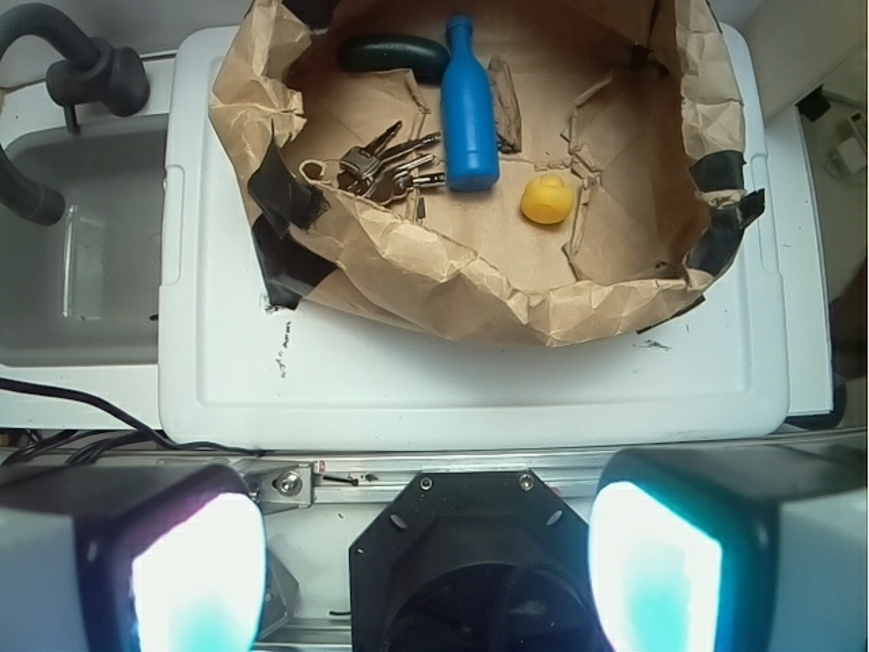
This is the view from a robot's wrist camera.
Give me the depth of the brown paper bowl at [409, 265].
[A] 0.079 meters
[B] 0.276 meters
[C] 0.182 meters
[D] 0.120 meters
[C]

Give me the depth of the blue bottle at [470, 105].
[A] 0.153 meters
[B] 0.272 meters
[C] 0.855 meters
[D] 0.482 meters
[B]

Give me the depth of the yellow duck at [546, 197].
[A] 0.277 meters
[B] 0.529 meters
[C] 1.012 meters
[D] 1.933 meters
[A]

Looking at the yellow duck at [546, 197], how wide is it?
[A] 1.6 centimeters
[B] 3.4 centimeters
[B]

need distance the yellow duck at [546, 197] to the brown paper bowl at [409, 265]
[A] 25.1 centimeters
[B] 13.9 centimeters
[B]

